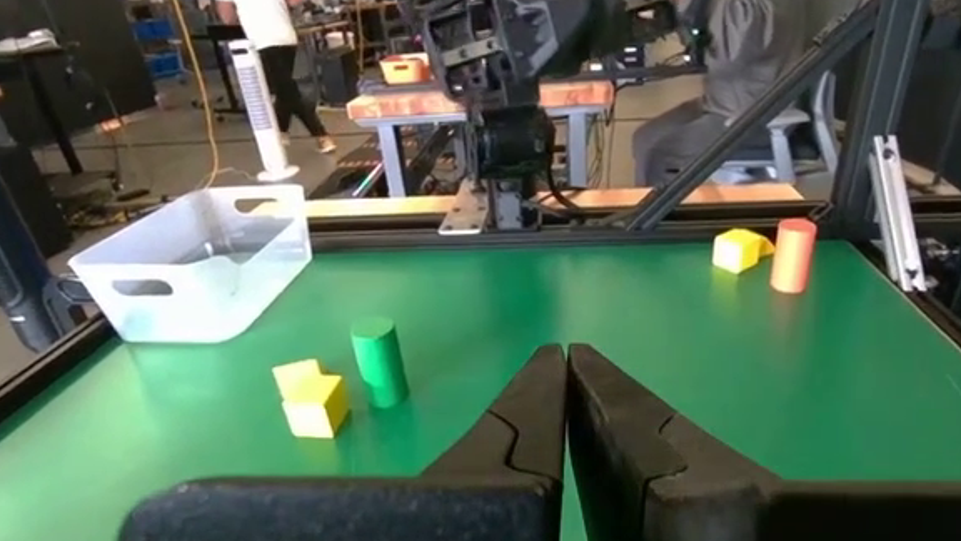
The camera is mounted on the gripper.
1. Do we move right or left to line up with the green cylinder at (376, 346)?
The green cylinder at (376, 346) lies to the gripper's left.
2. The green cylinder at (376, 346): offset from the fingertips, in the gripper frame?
The TCP reaches the green cylinder at (376, 346) after a tool-frame translation of 106 millimetres to the left, 111 millimetres down and 226 millimetres forward.
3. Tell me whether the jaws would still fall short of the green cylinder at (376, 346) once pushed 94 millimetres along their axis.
Yes.
